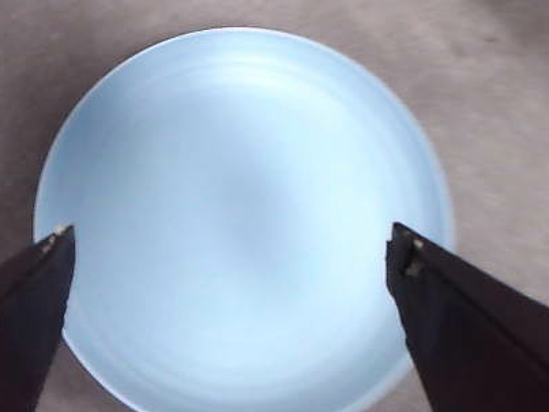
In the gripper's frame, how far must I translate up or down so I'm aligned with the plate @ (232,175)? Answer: Down by 6.9 cm
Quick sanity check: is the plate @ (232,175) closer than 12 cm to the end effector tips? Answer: No
